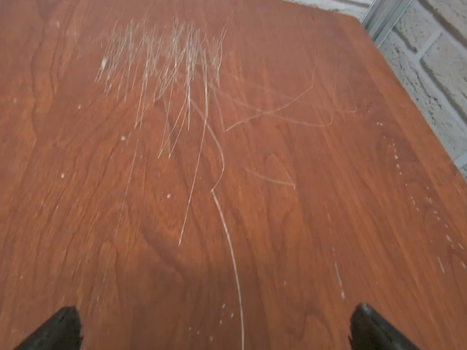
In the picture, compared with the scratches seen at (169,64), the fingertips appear lower.
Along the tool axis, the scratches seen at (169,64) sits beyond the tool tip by 20.4 centimeters.
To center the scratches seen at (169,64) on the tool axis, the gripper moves 4.6 centimeters left and 5.1 centimeters up.
